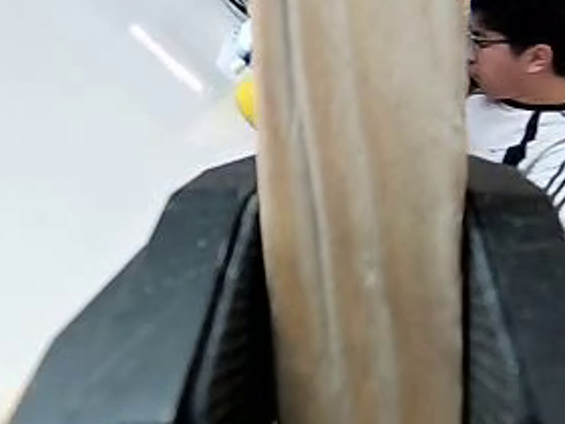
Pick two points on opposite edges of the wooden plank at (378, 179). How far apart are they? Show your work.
Physical size ≈ 2.2 cm
Opposite edges: (260, 179), (463, 179)
Size in the image = 463 − 260 = 203 px
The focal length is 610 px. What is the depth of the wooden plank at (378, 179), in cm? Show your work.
Distance = focal length × physical size / size in the image = 610 × 2.2 / 203 = 6.6 cm
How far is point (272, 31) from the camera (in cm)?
6.4
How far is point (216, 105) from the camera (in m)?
0.536
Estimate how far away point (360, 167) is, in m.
0.065
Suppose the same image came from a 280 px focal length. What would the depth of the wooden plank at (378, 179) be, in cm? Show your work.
Distance = focal length × physical size / size in the image = 280 × 2.2 / 203 = 3.0 cm
